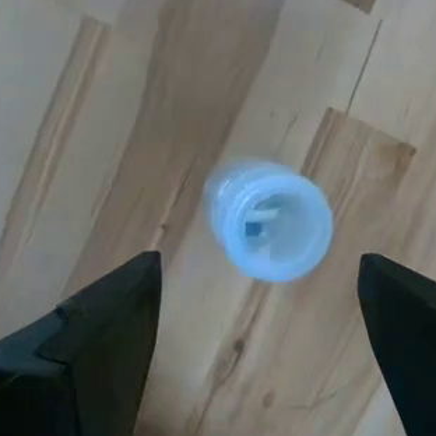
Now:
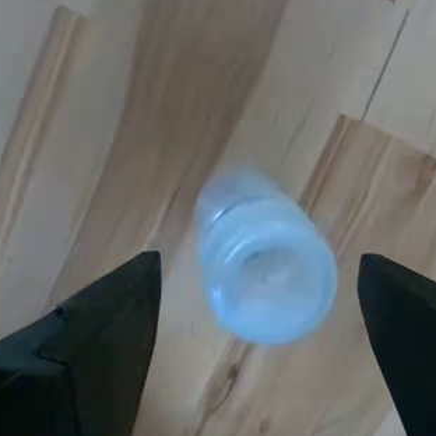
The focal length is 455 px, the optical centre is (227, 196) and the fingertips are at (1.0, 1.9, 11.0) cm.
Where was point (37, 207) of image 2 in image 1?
[60, 198]
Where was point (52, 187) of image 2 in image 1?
[75, 179]
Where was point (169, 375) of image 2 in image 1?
[180, 344]
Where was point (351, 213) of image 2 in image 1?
[340, 195]
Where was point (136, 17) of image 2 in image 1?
[152, 26]
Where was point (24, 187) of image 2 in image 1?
[49, 181]
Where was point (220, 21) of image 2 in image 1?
[224, 29]
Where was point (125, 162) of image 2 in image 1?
[139, 156]
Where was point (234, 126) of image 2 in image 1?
[235, 120]
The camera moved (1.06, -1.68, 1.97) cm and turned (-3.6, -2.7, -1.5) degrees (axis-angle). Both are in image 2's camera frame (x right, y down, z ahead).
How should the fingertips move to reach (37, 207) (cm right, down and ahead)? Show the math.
Same point in image 1: (60, 198)
Lens distortion: small
Without the rotation = (60, 198) rotated by (3.6, 2.7, 1.5) degrees = (84, 166)
Parallax in x = 84 - 37 = 47 px
Pixels from centre = 84 - 227 = -143 px
Depth = (focal length · move right - pixels from centre · move ahead) / parallax = (455 · 1.06 - (-143) · 1.97) / 47 = (482.3 - (-281.71)) / 47 = 764.01 / 47 = 16.3 cm
Right of the camera = (x - centre x) · depth / focal length = (37 - 227) · 16.3 / 455 = -6.8 cm
Down from the camera = (y - centre y) · depth / focal length = (207 - 196) · 16.3 / 455 = 0.4 cm
Offset = (right, down, depth) - fingertips = (-6.8, 0.4, 16.3) - (1.0, 1.9, 11.0) = (-7.8, -1.5, 5.3) cm
Between the fingers? no
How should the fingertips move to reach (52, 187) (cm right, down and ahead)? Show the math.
Same point in image 1: (75, 179)
Lens distortion: small
Without the rotation = (75, 179) rotated by (3.6, 2.7, 1.5) degrees = (99, 147)
Parallax in x = 99 - 52 = 47 px
Pixels from centre = 99 - 227 = -128 px
Depth = (focal length · move right - pixels from centre · move ahead) / parallax = (455 · 1.06 - (-128) · 1.97) / 47 = (482.3 - (-252.16)) / 47 = 734.46 / 47 = 15.6 cm
Right of the camera = (x - centre x) · depth / focal length = (52 - 227) · 15.6 / 455 = -6.0 cm
Down from the camera = (y - centre y) · depth / focal length = (187 - 196) · 15.6 / 455 = -0.3 cm
Offset = (right, down, depth) - fingertips = (-6.0, -0.3, 15.6) - (1.0, 1.9, 11.0) = (-7.0, -2.2, 4.6) cm
Between the fingers? no
